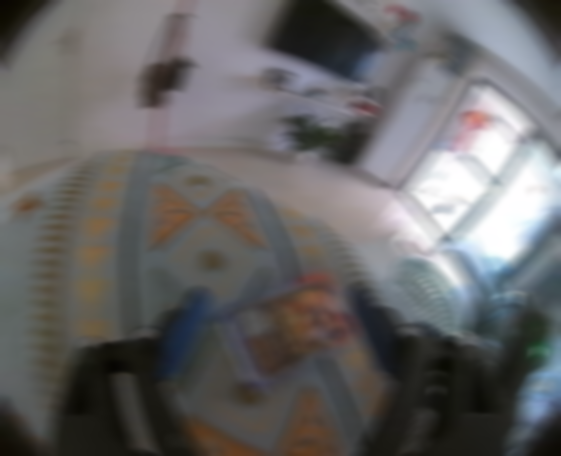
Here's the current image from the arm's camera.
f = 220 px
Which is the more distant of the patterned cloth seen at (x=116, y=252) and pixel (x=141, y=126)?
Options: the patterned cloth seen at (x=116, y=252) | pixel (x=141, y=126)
pixel (x=141, y=126)
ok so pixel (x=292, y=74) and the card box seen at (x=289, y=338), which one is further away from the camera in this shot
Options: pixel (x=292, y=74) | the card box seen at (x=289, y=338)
pixel (x=292, y=74)
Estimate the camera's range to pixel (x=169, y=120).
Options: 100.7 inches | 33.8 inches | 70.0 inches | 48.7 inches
48.7 inches
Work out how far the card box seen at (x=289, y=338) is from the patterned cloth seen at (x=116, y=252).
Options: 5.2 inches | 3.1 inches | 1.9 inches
5.2 inches
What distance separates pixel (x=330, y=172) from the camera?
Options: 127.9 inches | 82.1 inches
82.1 inches
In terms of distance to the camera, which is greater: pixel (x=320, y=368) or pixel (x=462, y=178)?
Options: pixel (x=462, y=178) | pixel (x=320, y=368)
pixel (x=462, y=178)
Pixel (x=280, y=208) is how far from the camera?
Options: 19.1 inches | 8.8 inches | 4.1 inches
8.8 inches
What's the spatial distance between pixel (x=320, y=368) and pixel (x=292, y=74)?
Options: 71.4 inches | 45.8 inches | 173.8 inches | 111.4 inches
71.4 inches
